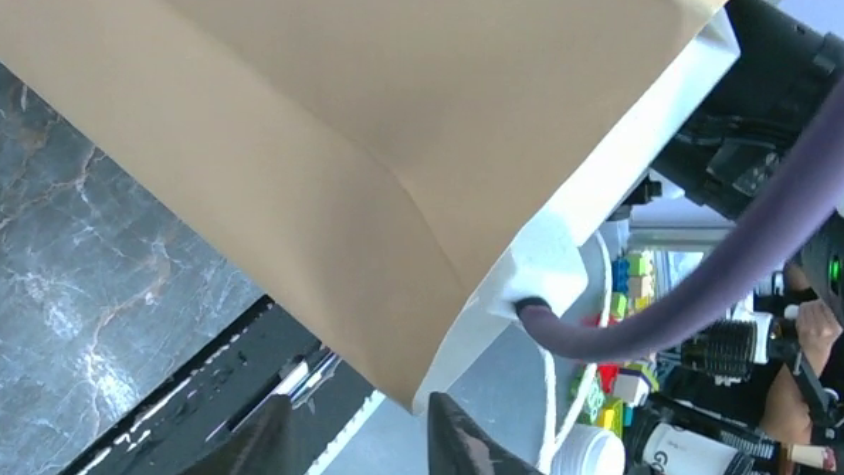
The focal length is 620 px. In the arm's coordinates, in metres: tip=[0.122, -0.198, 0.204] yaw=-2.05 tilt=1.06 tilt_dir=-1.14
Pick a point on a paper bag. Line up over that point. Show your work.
Paper bag: at (358, 125)
Spot straight below the gripper: (41, 332)
Error right in the picture ≈ -0.017 m, after correcting for the viewing angle (in raw pixels, the point is right of the landing spot)
Error up in the picture ≈ 0.061 m
Picture right, in the arm's axes = (cos(yaw), sin(yaw)) = (cos(-2.05), sin(-2.05)) = (-0.461, -0.887)
Picture up, in the arm's axes = (-sin(yaw), cos(yaw)) = (0.887, -0.461)
Move = error right × picture right + error up × picture up = -0.017 × (-0.461, -0.887) + 0.061 × (0.887, -0.461) = (0.062, -0.013) m
Target = tip + move = (0.122, -0.198) + (0.062, -0.013) = (0.184, -0.211) m
Length of the move = √(0.062² + (-0.013)²) = 0.063 m
Lined up to begin with (within 0.02 m)? 0.063 ≥ 0.02, so no
